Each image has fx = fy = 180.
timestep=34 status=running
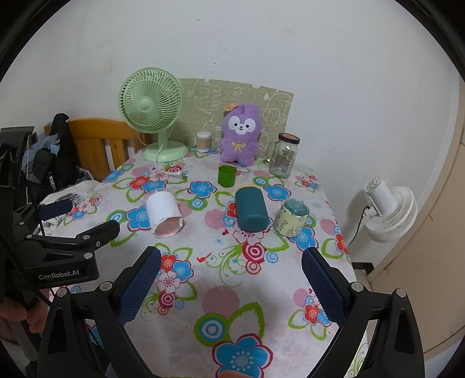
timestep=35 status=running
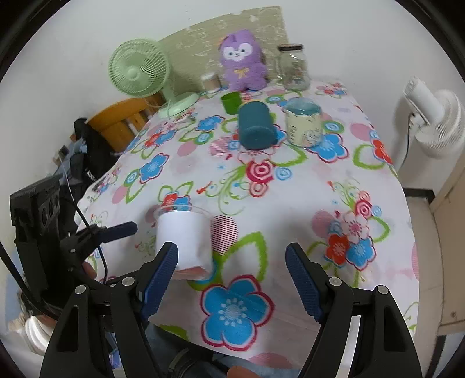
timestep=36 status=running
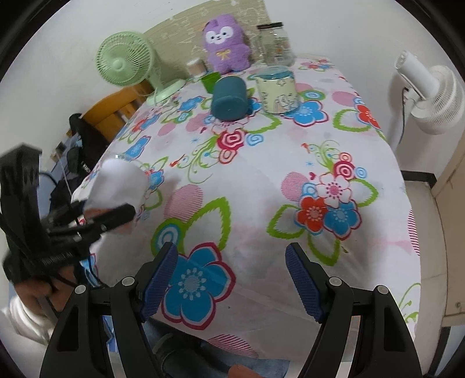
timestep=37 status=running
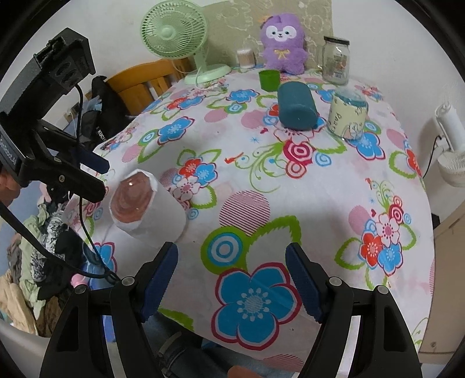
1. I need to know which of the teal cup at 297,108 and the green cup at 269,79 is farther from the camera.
the green cup
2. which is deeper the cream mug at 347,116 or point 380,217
the cream mug at 347,116
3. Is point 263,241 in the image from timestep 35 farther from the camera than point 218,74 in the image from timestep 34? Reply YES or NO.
NO
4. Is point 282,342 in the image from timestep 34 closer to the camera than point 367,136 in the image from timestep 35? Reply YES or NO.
YES
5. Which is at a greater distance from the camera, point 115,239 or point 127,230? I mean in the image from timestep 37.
point 115,239
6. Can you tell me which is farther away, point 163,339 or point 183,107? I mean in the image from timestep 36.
point 183,107
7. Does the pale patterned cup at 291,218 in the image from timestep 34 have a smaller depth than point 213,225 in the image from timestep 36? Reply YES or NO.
NO
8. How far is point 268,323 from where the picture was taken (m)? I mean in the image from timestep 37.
~0.136 m
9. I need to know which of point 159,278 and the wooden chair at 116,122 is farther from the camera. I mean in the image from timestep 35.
the wooden chair at 116,122
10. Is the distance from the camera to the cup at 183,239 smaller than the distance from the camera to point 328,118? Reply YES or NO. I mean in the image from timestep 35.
YES
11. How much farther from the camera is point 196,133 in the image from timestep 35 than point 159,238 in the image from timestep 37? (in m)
0.235 m
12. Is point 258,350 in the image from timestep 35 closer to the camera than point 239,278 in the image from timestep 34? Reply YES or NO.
YES
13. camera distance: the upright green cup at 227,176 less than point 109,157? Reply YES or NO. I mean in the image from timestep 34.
YES
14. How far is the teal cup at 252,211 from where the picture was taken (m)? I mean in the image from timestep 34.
~0.358 m
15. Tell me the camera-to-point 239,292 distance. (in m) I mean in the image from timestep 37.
~0.159 m
